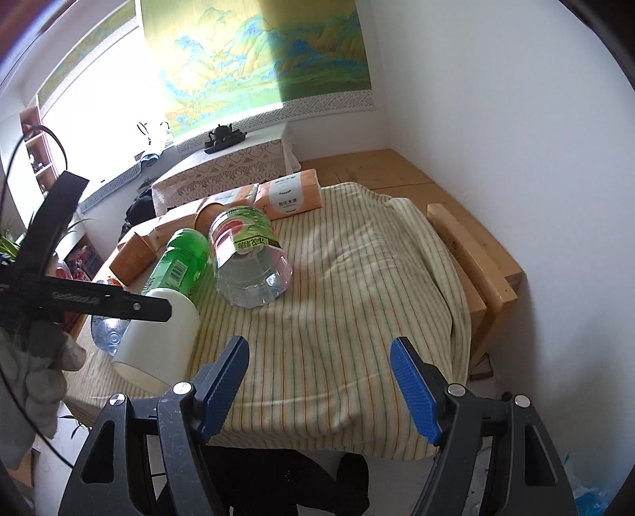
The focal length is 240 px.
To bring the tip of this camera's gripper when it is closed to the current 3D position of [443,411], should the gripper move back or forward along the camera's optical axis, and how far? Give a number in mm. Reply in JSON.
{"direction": "back", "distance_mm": 63}

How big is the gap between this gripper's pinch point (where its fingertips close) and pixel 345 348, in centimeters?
8.8

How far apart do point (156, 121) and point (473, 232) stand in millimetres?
2863

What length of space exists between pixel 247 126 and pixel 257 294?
1642 millimetres

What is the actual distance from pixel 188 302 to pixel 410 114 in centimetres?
144.6

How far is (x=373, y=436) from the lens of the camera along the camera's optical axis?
0.521 feet

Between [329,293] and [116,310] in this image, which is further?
[329,293]

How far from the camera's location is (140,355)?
15.8 centimetres

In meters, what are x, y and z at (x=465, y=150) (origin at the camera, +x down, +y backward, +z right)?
(-0.501, -0.756, 0.588)

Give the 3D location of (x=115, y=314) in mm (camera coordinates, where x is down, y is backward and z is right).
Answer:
(25, -113, -127)

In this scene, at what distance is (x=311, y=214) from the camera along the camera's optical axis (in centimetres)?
38.9

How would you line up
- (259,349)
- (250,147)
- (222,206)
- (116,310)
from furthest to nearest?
1. (250,147)
2. (222,206)
3. (259,349)
4. (116,310)

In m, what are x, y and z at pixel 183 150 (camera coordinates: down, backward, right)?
(-0.933, -1.449, -1.003)

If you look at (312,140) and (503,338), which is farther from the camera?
(312,140)

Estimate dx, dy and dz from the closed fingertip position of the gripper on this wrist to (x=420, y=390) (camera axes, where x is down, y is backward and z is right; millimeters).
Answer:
(6, 51, 37)

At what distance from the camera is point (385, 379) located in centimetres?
17.7

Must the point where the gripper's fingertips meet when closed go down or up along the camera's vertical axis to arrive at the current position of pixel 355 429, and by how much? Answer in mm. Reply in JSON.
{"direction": "down", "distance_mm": 85}

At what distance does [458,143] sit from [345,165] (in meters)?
0.805

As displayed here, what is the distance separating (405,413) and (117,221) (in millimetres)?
2632

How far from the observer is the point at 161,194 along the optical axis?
1029 millimetres

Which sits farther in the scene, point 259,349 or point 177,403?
point 259,349

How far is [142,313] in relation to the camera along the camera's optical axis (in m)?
0.142

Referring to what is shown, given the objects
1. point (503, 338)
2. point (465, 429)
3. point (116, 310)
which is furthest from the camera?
point (503, 338)

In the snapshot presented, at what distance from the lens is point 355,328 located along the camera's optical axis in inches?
8.75

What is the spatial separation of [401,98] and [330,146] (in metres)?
0.642

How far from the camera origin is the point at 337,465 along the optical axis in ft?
2.177

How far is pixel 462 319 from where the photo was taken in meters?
0.232
